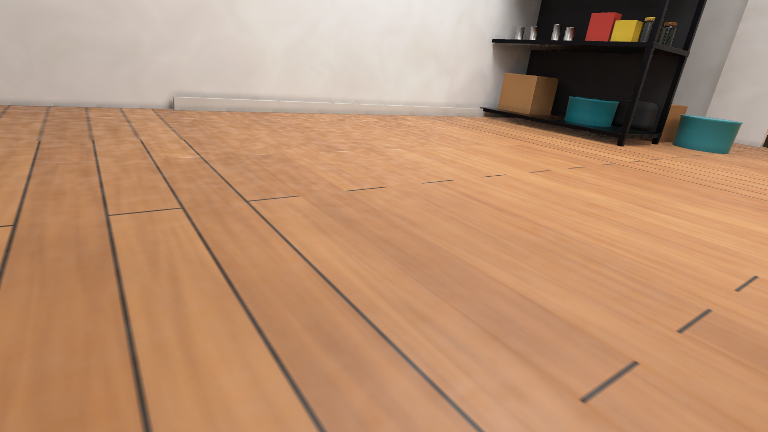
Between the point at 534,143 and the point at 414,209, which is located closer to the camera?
the point at 414,209

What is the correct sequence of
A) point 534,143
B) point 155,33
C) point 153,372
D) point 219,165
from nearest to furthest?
point 153,372 → point 219,165 → point 155,33 → point 534,143

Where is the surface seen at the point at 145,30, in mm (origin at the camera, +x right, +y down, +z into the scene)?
(-1179, -917, 2006)

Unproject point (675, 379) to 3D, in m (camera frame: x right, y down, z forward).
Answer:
(0.378, 0.212, 0.526)

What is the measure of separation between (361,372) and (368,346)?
0.159ft

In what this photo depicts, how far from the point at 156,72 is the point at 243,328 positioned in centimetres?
204.8

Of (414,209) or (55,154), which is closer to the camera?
(414,209)

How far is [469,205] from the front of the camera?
1.132 meters

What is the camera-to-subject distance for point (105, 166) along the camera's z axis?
1.126m

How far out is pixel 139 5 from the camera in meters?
1.959

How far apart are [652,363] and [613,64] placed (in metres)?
3.225

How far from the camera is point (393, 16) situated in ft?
9.056

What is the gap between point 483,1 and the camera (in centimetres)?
316.3

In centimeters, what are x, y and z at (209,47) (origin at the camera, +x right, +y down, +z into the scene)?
(-94.3, -91.0, 219.1)

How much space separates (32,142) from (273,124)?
98.6 centimetres

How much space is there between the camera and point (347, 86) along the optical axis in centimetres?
274.2

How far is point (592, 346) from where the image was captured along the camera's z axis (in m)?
0.575

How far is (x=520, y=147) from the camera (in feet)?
7.170

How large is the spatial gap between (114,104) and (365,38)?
1.528m

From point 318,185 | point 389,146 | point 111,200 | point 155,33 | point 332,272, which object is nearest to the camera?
point 332,272

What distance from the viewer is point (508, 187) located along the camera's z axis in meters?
1.362

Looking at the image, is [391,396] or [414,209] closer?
[391,396]

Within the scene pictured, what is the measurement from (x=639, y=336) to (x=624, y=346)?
48 millimetres
